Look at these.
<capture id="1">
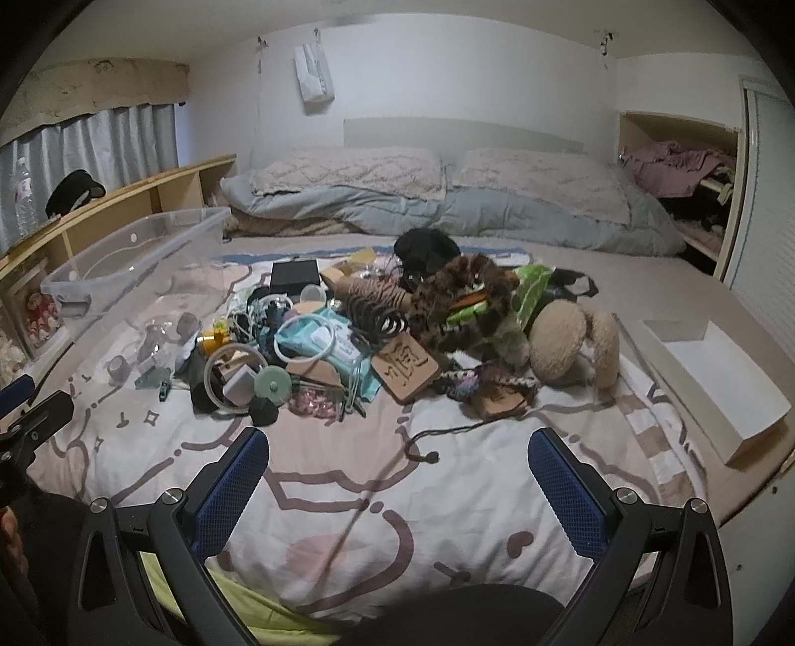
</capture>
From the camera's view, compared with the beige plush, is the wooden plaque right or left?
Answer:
Left
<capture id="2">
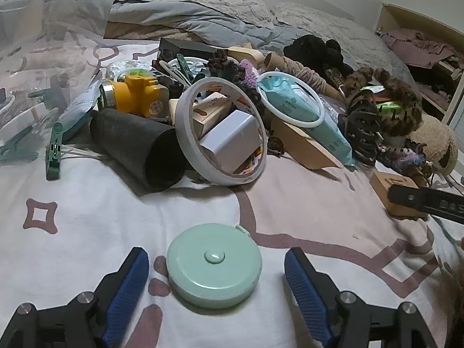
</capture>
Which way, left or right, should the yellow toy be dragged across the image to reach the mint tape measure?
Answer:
Right
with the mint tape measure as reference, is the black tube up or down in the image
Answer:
Up
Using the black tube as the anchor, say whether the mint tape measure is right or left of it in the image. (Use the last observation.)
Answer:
Right
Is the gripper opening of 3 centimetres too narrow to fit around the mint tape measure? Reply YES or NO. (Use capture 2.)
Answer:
YES
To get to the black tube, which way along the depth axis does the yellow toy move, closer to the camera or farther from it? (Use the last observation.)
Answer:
Closer
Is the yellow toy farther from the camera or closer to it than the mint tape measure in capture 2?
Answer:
Farther
